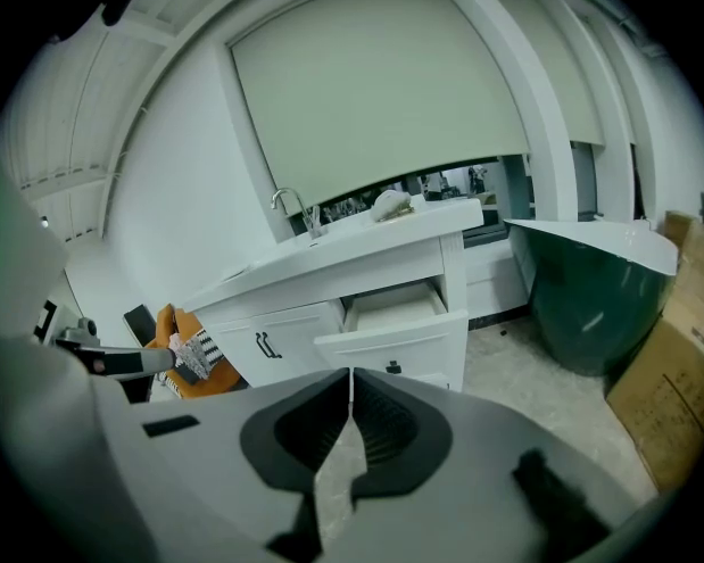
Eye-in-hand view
### Depth of the spot at (391, 152) from the viewer? No need to be exact. Tell me briefly.
The spot at (391, 152) is at a depth of 799 mm.

### Depth of the spot at (264, 390) from the viewer? No need to be exact. Tell me briefly.
The spot at (264, 390) is at a depth of 71 mm.

### Depth of the spot at (289, 273) from the viewer? No need to be exact. Tell me briefly.
The spot at (289, 273) is at a depth of 382 mm.

### Depth of the spot at (322, 334) from the viewer? No need to be exact. Tell me briefly.
The spot at (322, 334) is at a depth of 501 mm.

### Depth of the spot at (438, 307) from the viewer? No need to be exact. Tell me briefly.
The spot at (438, 307) is at a depth of 394 mm.

### Depth of the spot at (312, 282) from the viewer? No need to be exact. Tell me briefly.
The spot at (312, 282) is at a depth of 424 mm.

### Along the viewing direction, how far away is the spot at (364, 218)? No need to be exact. Answer in a sentence.
The photo places the spot at (364, 218) at a depth of 748 mm.

